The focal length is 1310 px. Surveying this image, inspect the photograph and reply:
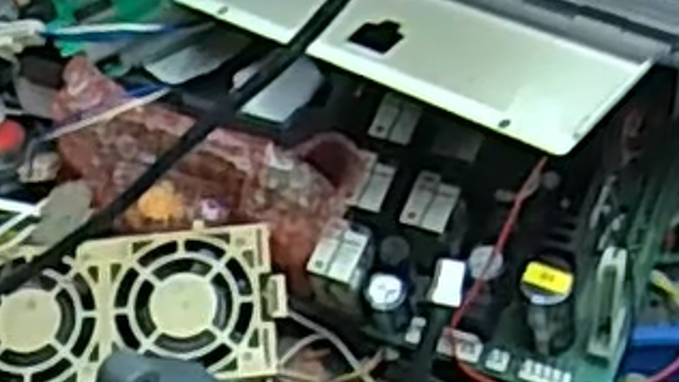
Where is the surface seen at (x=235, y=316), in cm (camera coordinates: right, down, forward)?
(-4.2, 5.1, 52.6)

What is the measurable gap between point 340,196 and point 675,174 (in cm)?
14.7

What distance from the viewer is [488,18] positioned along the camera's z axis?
1.613ft

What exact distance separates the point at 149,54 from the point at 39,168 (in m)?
0.070

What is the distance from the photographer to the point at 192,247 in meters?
0.539

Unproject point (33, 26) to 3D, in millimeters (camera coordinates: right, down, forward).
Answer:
(-130, -70, 547)

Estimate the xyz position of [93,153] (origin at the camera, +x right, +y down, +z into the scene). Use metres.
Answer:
(-0.103, -0.016, 0.543)

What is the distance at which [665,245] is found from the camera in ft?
1.870

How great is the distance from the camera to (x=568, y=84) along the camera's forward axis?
465 mm

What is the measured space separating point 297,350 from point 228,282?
7.7 centimetres

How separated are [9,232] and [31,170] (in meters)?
0.039

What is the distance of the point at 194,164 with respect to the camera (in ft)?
1.790

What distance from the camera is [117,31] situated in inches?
21.66

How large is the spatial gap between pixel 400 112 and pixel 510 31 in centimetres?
8.2

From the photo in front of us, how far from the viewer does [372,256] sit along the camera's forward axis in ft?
1.773

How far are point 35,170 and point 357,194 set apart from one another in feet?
0.476

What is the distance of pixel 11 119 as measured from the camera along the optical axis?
0.587 m

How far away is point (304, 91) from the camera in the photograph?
55.1cm
